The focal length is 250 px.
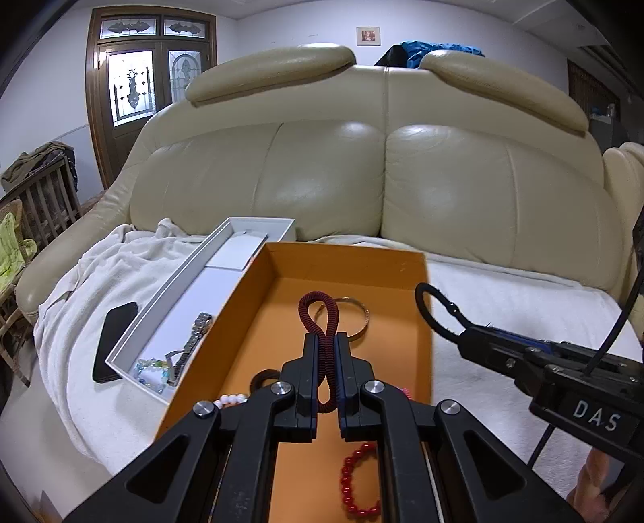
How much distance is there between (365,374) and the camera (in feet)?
0.287

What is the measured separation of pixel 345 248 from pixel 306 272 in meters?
0.067

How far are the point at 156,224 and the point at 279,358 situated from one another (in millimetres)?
510

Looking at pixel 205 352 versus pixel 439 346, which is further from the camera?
pixel 439 346

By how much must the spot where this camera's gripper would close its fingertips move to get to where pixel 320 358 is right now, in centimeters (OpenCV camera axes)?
(0.0, 0.4, -1.9)

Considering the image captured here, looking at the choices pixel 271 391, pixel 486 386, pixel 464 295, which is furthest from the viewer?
pixel 464 295

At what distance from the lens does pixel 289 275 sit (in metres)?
0.335

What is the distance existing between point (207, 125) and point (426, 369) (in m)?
0.756

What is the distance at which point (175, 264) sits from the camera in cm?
39.8

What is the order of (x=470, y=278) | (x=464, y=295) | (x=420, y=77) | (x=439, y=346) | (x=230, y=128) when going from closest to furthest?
(x=439, y=346) → (x=464, y=295) → (x=470, y=278) → (x=420, y=77) → (x=230, y=128)

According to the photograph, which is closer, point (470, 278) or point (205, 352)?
point (205, 352)

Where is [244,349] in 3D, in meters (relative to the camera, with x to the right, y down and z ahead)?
(-0.087, 0.081, 0.258)

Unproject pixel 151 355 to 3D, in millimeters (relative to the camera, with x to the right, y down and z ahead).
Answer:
(-214, 99, 246)

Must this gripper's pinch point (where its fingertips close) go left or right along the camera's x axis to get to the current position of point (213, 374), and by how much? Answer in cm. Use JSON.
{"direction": "left", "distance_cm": 10.6}

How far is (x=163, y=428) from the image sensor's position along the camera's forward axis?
0.140 m

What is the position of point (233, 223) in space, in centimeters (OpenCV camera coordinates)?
(-16.8, -10.1, 43.9)

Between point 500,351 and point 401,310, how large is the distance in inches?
7.32

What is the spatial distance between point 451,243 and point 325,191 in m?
0.241

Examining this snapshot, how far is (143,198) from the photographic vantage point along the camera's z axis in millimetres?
530

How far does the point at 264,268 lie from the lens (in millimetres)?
306

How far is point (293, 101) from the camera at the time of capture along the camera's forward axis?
19.46 inches

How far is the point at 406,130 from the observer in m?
0.417

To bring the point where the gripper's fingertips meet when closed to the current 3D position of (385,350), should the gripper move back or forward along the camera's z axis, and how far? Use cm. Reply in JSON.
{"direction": "forward", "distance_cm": 11.1}

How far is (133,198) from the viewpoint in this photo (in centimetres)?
55.0

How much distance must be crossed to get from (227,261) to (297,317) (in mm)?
175

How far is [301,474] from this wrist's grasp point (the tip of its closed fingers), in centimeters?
13.3
